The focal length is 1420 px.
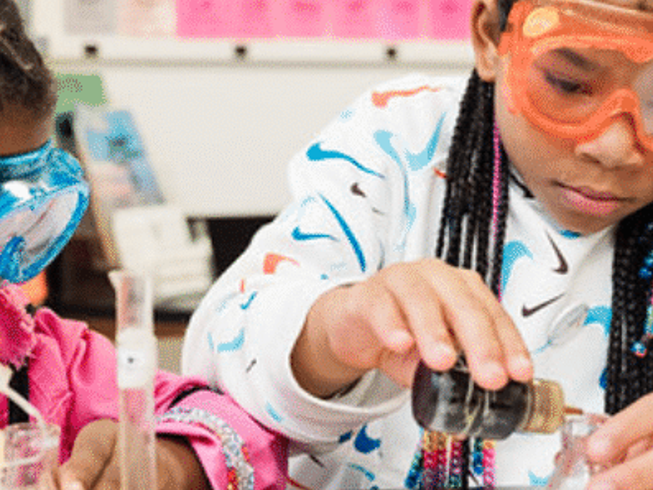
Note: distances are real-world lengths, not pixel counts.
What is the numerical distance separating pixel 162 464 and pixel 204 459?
0.04m

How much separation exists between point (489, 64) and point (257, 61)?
1.65m

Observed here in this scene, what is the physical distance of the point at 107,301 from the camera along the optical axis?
8.58ft

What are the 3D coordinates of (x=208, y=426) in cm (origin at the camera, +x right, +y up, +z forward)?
(-9, -13, 105)

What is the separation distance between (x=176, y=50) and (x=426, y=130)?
5.24 ft

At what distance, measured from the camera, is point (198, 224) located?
9.41ft

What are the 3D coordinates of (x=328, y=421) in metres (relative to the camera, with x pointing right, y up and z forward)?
(0.00, -0.13, 1.08)

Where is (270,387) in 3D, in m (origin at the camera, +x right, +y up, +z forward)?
(-0.04, -0.11, 1.07)

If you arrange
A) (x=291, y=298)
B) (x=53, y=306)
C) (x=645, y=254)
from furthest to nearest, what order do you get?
(x=53, y=306) → (x=645, y=254) → (x=291, y=298)

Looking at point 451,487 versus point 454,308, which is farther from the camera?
point 451,487

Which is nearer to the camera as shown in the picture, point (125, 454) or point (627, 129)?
point (125, 454)

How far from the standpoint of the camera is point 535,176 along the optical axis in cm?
129

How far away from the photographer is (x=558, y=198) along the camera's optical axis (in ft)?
4.20

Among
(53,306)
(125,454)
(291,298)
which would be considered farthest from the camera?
(53,306)

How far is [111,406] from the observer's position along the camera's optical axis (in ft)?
4.00

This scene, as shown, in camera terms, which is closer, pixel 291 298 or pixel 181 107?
pixel 291 298

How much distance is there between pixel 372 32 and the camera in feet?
9.90

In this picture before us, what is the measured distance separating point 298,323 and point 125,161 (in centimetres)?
175

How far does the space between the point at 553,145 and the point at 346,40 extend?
5.92ft

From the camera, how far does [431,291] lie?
0.89 m

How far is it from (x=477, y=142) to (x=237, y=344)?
0.35 metres

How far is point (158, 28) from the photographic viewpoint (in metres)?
2.87

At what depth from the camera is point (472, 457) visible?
4.19ft
